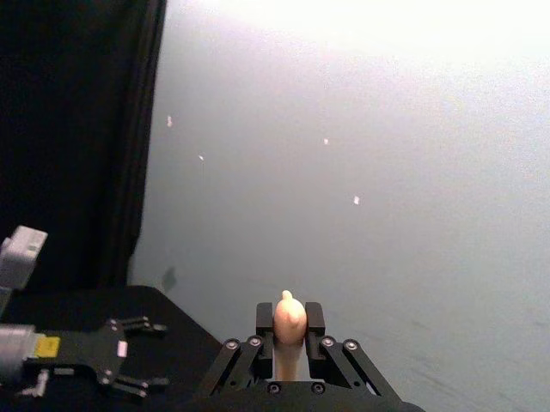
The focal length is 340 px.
What depth would a depth sensor at the camera report for the point at (493, 382) (inches)? Just the number.
=> 15.1
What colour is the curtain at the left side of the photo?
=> The curtain is black.
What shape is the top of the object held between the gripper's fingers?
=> It is rounded, with a small knob at its tip.
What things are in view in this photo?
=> There is a gripper holding a rounded object, part of another robot arm with its own gripper, a dark curtain and a plain pale surface with a few small white marks.
What is the depth value of the spot at pixel (290, 320) (inches)? Just the number.
=> 6.1
